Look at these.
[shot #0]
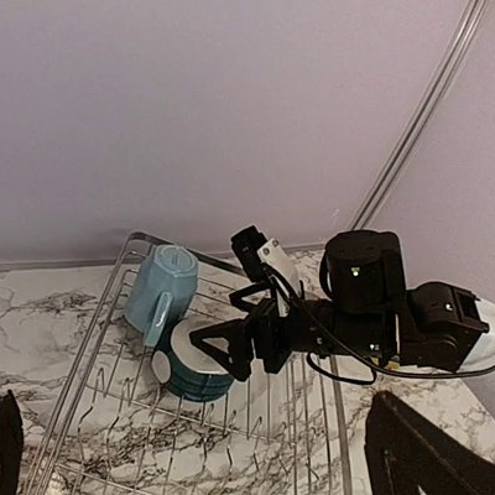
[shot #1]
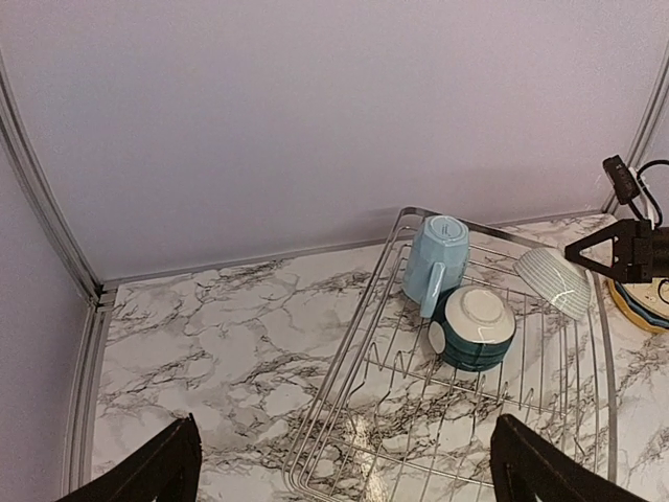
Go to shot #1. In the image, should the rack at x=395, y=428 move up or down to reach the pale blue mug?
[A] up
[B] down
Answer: A
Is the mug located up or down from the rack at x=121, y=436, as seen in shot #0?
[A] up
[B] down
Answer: A
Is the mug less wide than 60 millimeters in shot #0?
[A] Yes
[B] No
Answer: B
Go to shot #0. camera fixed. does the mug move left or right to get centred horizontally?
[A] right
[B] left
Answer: A
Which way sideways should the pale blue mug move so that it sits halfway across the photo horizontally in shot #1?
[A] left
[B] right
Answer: A
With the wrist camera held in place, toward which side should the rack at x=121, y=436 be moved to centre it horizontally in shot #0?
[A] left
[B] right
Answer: B
